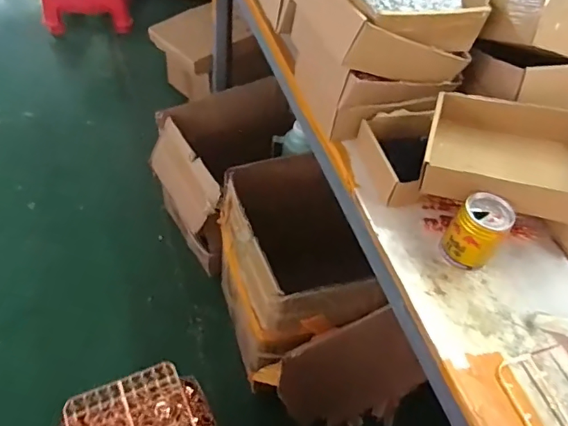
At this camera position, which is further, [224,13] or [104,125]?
[104,125]

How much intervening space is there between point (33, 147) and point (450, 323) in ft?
4.603

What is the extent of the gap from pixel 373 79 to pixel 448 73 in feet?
0.376

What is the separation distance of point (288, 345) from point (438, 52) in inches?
23.43

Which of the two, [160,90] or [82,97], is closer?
[82,97]

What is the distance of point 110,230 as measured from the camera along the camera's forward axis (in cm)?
140.4

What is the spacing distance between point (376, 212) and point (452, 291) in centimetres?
14.8

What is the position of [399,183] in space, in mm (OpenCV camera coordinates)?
(156, -40, 664)

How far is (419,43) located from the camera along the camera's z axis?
66.5 cm

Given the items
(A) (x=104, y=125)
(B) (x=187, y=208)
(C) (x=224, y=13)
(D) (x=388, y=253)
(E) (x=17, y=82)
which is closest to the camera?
(D) (x=388, y=253)

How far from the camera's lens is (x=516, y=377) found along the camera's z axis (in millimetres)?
556

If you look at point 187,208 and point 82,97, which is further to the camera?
point 82,97

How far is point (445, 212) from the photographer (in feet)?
2.250

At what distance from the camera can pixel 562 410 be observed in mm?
536

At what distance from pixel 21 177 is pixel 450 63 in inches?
50.33

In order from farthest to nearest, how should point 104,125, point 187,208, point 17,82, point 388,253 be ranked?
point 17,82, point 104,125, point 187,208, point 388,253

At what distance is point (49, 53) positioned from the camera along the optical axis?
1811 millimetres

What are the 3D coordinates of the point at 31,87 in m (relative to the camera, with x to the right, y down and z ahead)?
(-0.952, -0.474, 1.809)

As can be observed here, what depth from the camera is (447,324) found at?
59.5 centimetres

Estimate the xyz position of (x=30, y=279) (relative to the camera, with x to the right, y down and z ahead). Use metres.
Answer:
(-0.684, 0.179, 1.292)

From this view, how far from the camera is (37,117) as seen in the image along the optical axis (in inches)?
63.34

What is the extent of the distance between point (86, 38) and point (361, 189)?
1454 millimetres

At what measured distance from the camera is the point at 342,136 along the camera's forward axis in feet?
2.498
